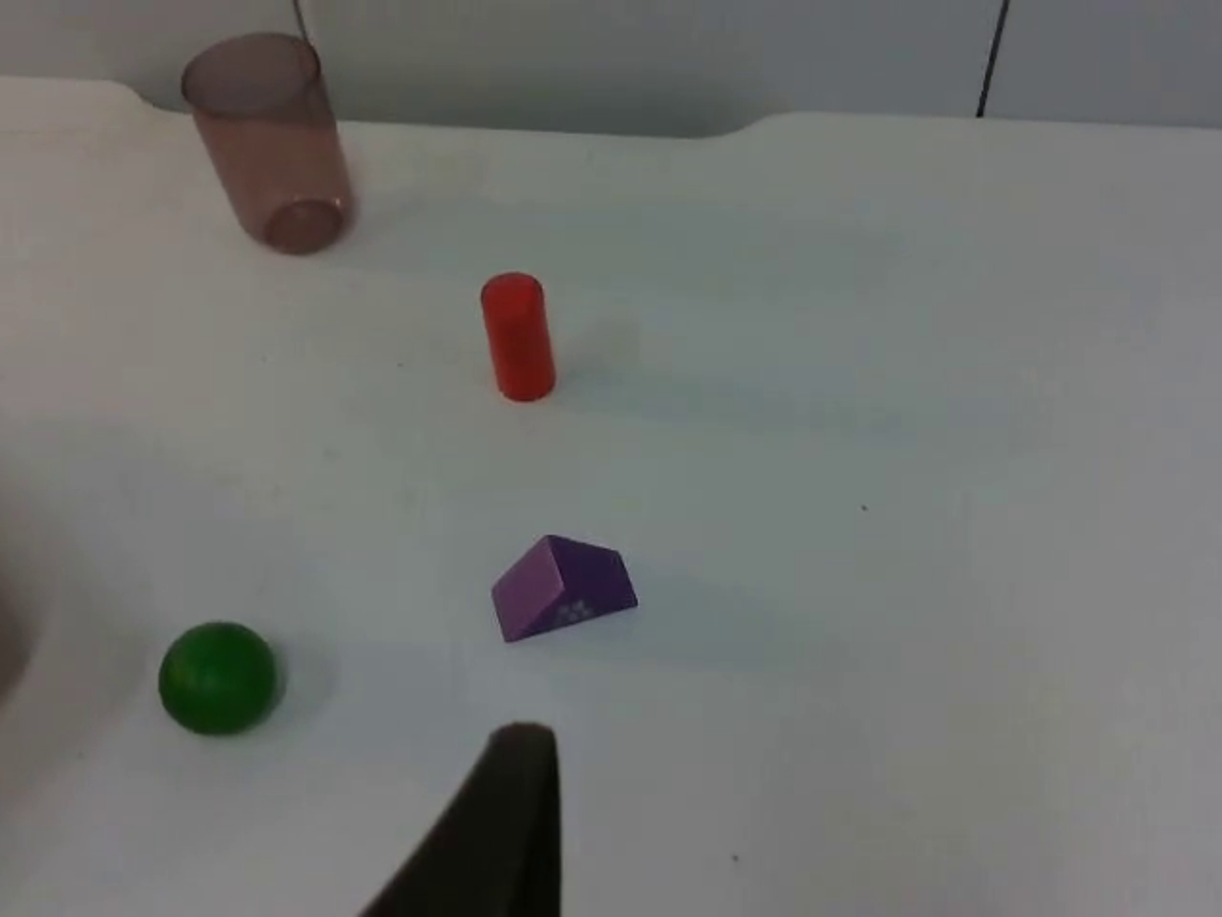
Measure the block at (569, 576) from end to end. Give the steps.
Physical span ≈ 5.8 cm
Endpoints: (492, 599), (622, 562)
Span in pixels = sqrt((622 - 492)^2 + (599 - 562)^2) = 135 px
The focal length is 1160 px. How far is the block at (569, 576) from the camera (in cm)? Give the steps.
Distance from the camera = focal length * physical span / span in pixels = 1160 * 5.8 / 135 = 49.8 cm
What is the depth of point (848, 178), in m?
0.661
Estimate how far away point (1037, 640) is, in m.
0.477
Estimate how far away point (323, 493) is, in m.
0.543
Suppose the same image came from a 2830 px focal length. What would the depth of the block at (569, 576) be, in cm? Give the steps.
Distance from the camera = focal length * physical span / span in pixels = 2830 * 5.8 / 135 = 121.6 cm
